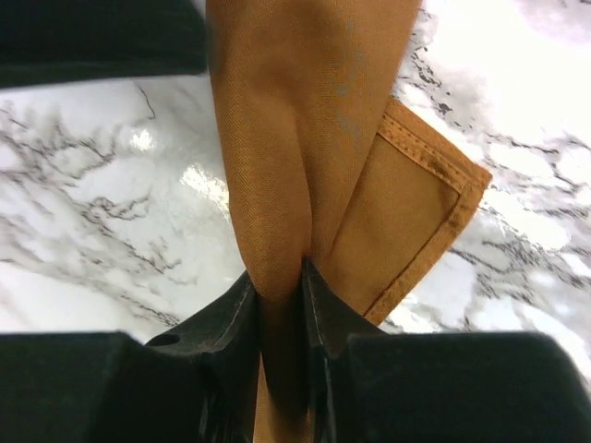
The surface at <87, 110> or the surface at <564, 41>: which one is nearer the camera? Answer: the surface at <564, 41>
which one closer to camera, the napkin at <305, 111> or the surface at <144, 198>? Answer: the napkin at <305, 111>
